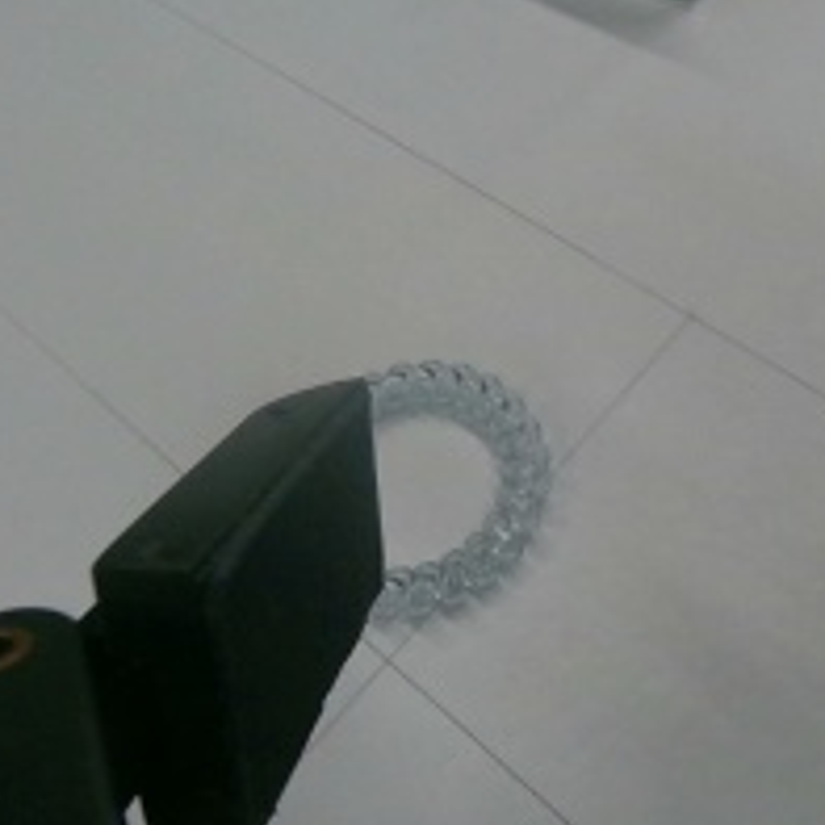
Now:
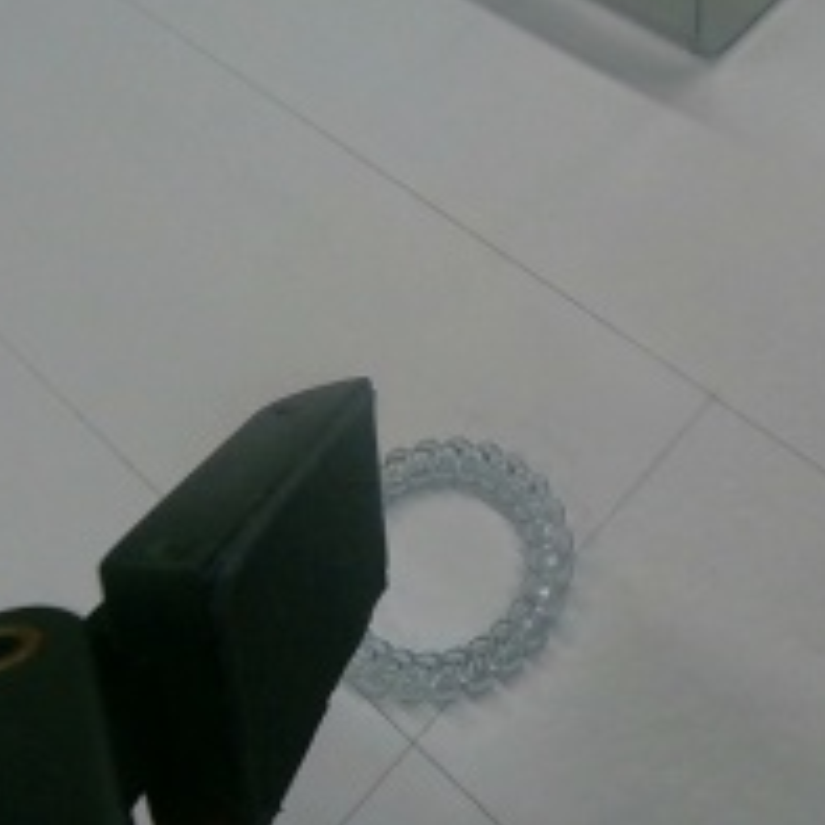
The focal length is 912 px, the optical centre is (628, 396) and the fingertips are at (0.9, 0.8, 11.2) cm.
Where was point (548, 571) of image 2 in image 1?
[524, 488]
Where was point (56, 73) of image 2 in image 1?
[43, 44]
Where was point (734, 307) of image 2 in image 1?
[712, 232]
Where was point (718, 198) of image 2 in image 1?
[694, 131]
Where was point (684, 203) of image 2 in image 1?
[660, 136]
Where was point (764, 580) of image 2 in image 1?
[745, 490]
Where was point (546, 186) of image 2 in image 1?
[524, 127]
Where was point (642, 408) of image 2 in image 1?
[620, 329]
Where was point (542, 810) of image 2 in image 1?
[518, 723]
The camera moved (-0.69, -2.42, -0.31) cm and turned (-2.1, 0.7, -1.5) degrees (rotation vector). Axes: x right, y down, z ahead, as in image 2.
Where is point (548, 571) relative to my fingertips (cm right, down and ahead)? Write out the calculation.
In image 1: (524, 488)
Lens distortion: small
Corrected for the turn = (524, 488) rotated by (2.1, -0.7, 1.5) degrees = (511, 452)
Disparity in y = 452 − 571 = -119 px
Pixels from centre = 452 − 396 = 56 px
Depth = (focal length × move down − pixels from centre × move ahead) / disparity = (912 × (-2.42) − 56 × (-0.31)) / (-119) = (-2207.04 − (-17.36)) / (-119) = -2189.68 / (-119) = 18.4 cm
Right of the camera = (x − centre x) × depth / focal length = (548 − 628) × 18.4 / 912 = -1.6 cm
Down from the camera = (y − centre y) × depth / focal length = (571 − 396) × 18.4 / 912 = 3.5 cm
From the fingertips = (right, down, depth) − fingertips = (-1.6, 3.5, 18.4) − (0.9, 0.8, 11.2) = (-2.5, 2.7, 7.2) cm
Would closing now pinch that exact spot? no
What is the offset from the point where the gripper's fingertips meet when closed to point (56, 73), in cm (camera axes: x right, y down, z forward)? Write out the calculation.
In image 1: (43, 44)
Lens distortion: small
Corrected for the turn = (43, 44) rotated by (2.1, -0.7, 1.5) degrees = (28, -14)
Disparity in y = -14 − 73 = -87 px
Pixels from centre = -14 − 396 = -410 px
Depth = (focal length × move down − pixels from centre × move ahead) / disparity = (912 × (-2.42) − (-410) × (-0.31)) / (-87) = (-2207.04 − 127.1) / (-87) = -2334.14 / (-87) = 26.8 cm
Right of the camera ≈ -17.0 cm
Down from the camera ≈ -9.6 cm
From the fingertips = (right, down, depth) − fingertips = (-17.0, -9.6, 26.8) − (0.9, 0.8, 11.2) = (-17.9, -10.4, 15.6) cm
Would closing now pinch that exact spot? no
